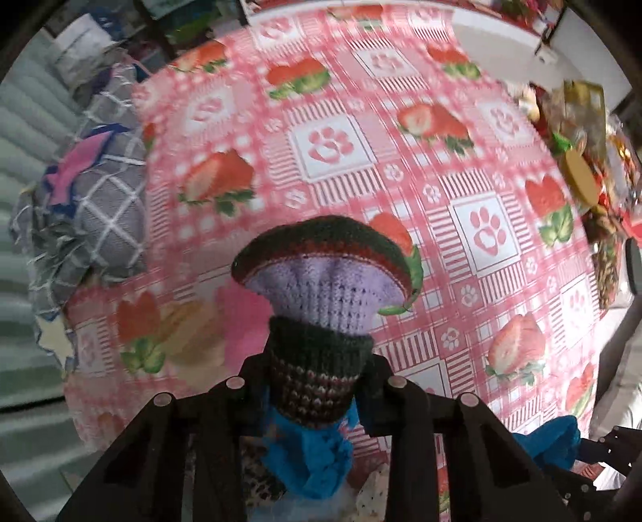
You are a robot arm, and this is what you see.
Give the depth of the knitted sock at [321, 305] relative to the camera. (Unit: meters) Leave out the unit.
0.079

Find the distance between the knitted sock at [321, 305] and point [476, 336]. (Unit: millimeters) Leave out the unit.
179

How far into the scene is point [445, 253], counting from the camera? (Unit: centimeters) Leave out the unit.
19.3

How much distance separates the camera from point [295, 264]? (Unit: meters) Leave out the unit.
0.077

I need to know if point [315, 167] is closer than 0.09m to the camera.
no

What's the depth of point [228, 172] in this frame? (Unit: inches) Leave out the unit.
8.8

